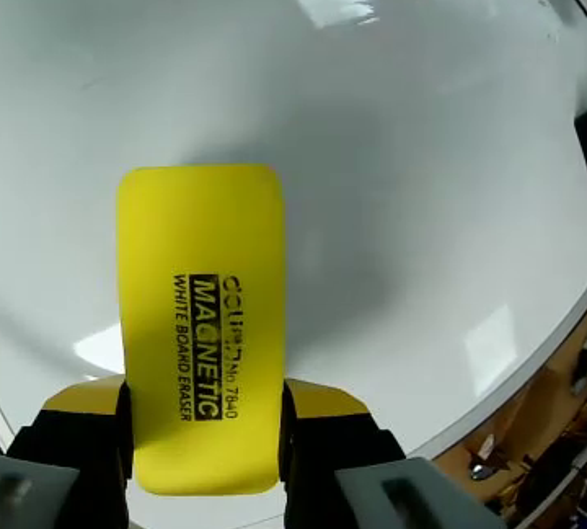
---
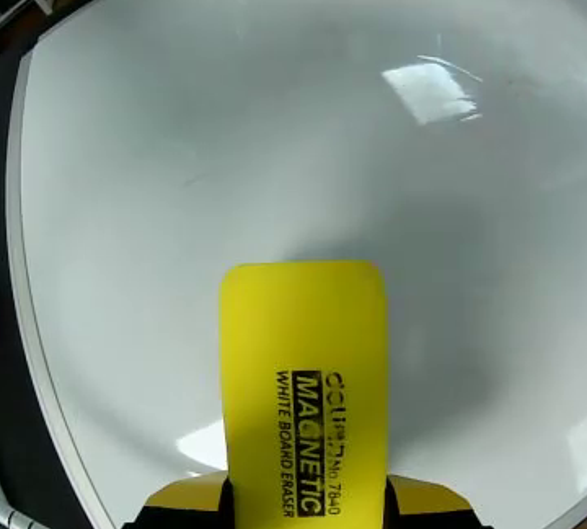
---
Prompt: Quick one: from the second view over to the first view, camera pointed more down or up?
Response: down

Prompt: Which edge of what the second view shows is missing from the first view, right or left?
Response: left

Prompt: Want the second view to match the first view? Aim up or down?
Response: down

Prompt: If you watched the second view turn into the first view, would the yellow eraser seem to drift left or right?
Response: left

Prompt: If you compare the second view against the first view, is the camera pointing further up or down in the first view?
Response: down

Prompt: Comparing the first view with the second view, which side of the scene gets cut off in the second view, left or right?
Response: right

